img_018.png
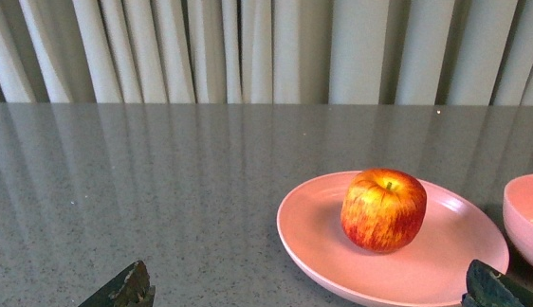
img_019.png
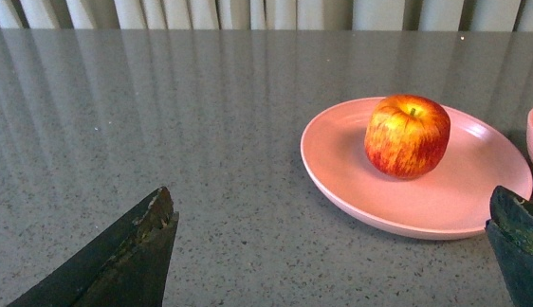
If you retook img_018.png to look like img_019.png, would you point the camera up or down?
down

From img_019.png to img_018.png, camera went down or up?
up

